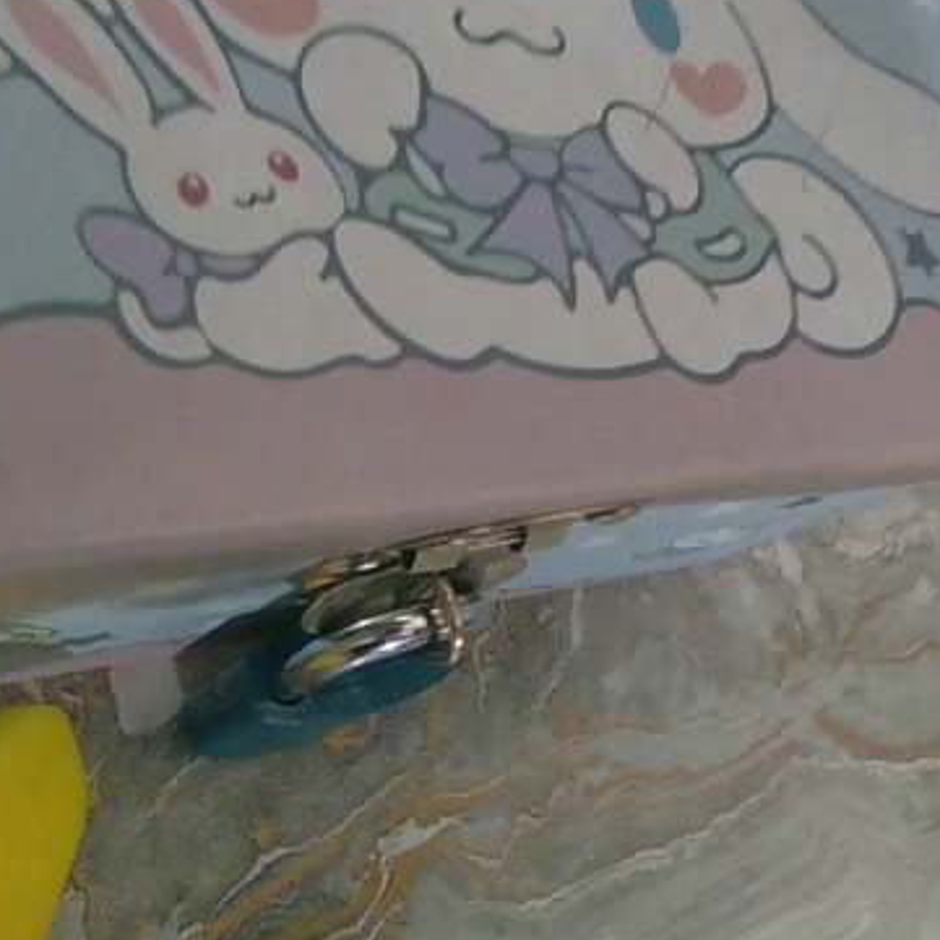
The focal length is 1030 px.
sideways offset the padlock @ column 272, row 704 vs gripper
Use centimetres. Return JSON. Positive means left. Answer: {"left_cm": 3}
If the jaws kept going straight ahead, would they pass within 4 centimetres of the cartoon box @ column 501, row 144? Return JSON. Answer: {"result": false}
